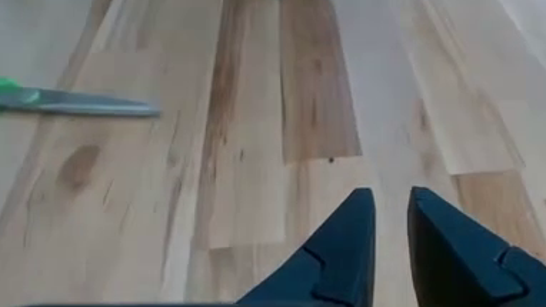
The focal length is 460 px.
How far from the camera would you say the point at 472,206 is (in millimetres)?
222

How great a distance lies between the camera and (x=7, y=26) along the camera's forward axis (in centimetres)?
37.1

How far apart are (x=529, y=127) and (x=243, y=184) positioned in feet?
0.55

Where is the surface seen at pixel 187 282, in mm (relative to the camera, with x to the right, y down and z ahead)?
(-36, 56, 216)

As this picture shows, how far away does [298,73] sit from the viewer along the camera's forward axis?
0.30 m

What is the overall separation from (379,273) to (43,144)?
0.20m

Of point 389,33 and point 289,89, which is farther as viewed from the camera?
point 389,33

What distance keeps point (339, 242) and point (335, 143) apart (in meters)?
0.19

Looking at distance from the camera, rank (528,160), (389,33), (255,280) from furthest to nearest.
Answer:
(389,33), (528,160), (255,280)

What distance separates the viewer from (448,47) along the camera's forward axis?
0.31 metres

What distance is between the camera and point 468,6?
343mm

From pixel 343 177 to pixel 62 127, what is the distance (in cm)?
16.7

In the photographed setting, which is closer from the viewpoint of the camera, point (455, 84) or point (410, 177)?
point (410, 177)

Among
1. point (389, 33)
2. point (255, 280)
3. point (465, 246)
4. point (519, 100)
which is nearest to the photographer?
point (465, 246)

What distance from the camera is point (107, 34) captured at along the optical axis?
354mm

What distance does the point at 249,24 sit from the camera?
34.9cm

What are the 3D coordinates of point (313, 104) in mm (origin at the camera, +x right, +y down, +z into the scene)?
(26, -30, 283)

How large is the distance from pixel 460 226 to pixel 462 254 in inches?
0.46

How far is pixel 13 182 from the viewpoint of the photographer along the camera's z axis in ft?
0.88

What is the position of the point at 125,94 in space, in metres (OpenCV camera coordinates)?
(-0.090, -0.037, 0.308)

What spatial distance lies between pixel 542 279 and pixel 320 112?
222mm

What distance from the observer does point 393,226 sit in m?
0.22

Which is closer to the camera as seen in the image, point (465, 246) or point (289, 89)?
point (465, 246)
